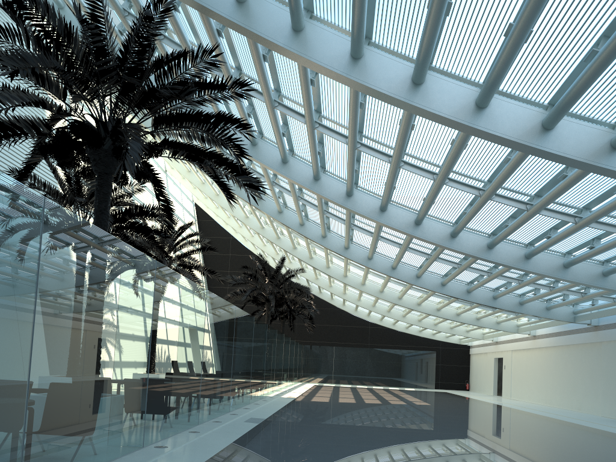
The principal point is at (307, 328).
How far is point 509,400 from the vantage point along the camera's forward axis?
1022 inches

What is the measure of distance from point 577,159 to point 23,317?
278 inches

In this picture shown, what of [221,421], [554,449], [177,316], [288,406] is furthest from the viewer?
[288,406]

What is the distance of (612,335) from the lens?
58.3 ft

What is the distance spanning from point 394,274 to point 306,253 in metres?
7.41

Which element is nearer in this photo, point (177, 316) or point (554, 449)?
point (177, 316)

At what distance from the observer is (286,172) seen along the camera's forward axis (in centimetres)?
1371

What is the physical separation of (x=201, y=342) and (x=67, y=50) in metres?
5.19

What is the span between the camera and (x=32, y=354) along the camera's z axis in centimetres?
459

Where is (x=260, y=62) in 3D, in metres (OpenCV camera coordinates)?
(-0.84, -4.66, 9.20)

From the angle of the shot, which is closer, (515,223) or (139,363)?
(139,363)

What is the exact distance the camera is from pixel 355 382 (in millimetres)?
36537

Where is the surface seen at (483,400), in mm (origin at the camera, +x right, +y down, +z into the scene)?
(8538, 3522, 25537)

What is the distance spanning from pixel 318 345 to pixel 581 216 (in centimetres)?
2857

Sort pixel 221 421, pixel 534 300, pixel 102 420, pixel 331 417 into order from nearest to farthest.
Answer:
pixel 102 420
pixel 221 421
pixel 331 417
pixel 534 300

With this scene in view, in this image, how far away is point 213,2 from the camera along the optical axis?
7.71 metres

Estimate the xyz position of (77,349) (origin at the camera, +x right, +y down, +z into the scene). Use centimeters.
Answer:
(-236, 21, 536)

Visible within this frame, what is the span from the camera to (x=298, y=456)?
24.6 feet

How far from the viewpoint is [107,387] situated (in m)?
6.10

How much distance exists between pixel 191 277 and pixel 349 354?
19.2 m

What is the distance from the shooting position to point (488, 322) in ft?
82.2

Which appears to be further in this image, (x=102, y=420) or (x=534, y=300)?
(x=534, y=300)

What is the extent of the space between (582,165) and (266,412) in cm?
935
